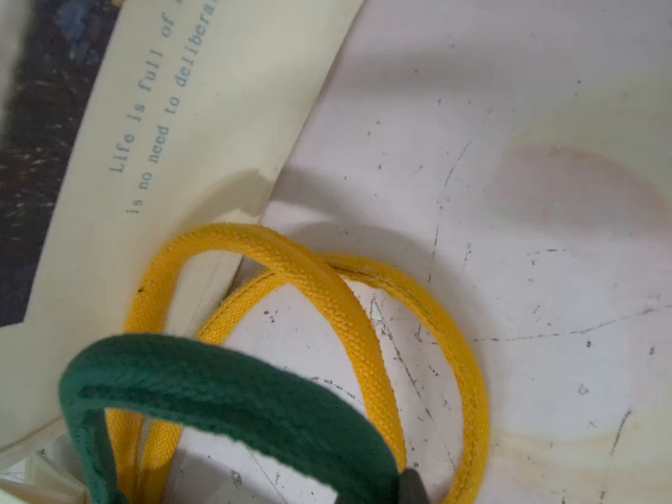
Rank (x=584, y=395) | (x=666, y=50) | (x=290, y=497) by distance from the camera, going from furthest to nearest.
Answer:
(x=290, y=497), (x=584, y=395), (x=666, y=50)

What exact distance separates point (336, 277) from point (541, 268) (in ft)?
0.248

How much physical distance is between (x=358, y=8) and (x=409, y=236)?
0.274 ft

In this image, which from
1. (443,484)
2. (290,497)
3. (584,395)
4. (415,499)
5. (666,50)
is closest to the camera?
(415,499)

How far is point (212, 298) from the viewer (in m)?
0.195

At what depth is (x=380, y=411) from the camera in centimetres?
14.1

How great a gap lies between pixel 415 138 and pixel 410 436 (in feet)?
0.383

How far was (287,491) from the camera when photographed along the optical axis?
20.2cm

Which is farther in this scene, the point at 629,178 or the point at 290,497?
the point at 290,497

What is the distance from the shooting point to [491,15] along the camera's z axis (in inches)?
5.45

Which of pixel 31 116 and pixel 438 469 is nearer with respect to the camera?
pixel 31 116

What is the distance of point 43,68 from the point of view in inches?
4.52

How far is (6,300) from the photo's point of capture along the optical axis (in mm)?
143

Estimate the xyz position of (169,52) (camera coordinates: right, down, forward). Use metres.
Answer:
(-0.056, -0.063, 0.144)

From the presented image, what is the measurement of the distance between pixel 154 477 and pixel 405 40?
24.1cm

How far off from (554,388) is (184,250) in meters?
0.153

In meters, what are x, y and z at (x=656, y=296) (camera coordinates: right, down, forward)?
(0.110, 0.014, 0.127)

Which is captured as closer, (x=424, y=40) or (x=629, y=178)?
(x=629, y=178)

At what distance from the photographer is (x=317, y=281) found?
0.142 m

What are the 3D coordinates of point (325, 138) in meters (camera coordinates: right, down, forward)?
(-0.003, -0.044, 0.169)

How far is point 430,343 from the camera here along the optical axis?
16.1 centimetres

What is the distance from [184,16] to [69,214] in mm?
74

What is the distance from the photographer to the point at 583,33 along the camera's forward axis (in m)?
0.128
